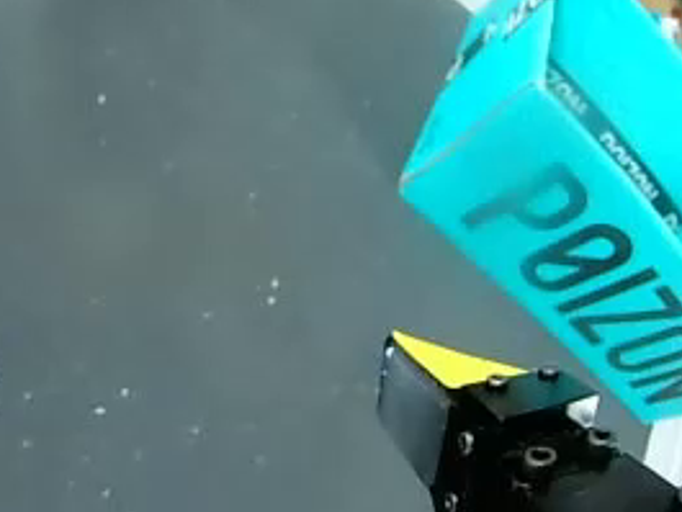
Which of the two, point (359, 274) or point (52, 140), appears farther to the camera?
point (359, 274)

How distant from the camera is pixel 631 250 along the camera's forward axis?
1.157 ft

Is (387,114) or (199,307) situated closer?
(199,307)

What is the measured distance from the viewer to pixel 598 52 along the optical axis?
20.59 inches

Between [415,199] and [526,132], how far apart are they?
0.117 m

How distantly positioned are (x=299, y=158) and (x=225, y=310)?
0.127 metres

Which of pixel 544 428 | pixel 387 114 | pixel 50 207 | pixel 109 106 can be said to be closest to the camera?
pixel 544 428

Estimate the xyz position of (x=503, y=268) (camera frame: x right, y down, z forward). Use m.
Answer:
(0.132, 0.014, 0.428)

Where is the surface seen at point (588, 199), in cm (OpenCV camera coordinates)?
(16.8, -2.9, 33.8)

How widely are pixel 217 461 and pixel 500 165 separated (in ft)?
0.838

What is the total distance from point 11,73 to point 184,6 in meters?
0.150

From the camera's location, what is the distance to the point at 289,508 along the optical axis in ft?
1.021

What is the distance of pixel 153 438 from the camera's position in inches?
11.17

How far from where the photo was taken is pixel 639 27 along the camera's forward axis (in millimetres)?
480

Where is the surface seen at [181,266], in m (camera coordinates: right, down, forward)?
(-0.096, 0.007, 0.321)

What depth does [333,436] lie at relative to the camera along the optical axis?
33.9cm

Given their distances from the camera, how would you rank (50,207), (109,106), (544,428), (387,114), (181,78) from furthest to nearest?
(387,114) → (181,78) → (109,106) → (50,207) → (544,428)

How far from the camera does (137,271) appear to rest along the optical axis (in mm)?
305

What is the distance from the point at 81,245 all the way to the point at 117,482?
141mm

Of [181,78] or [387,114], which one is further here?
[387,114]

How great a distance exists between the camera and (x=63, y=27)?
0.324 meters

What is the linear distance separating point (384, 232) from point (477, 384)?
1.022ft

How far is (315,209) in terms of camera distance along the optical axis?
38.0 centimetres
